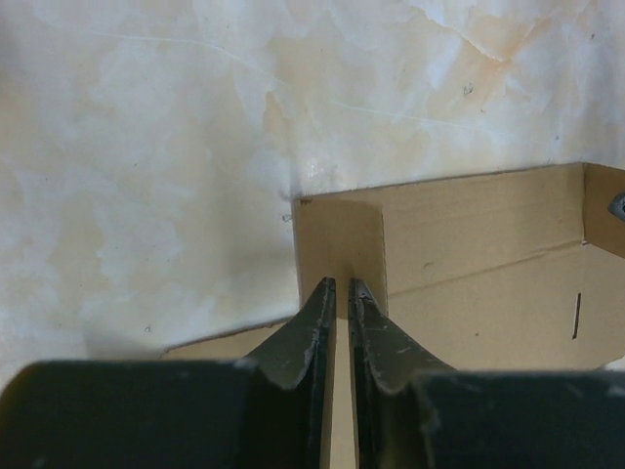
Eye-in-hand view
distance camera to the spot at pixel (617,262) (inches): 9.7
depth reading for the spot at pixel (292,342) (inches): 3.5
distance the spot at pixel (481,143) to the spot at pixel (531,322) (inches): 4.3
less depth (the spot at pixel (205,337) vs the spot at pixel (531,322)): spot at pixel (205,337)
